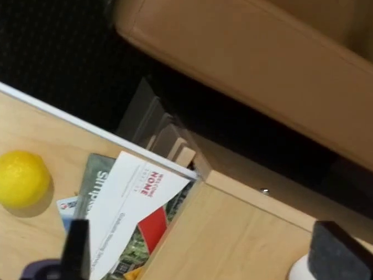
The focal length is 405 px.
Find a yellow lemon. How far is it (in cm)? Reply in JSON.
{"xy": [19, 180], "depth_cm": 46.0}
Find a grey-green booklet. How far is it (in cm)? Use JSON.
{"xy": [97, 174], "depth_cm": 51.6}
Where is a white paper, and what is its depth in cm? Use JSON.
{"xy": [121, 208], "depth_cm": 53.6}
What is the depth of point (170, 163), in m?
0.521
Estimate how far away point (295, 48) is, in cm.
47.3
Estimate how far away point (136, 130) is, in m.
0.936
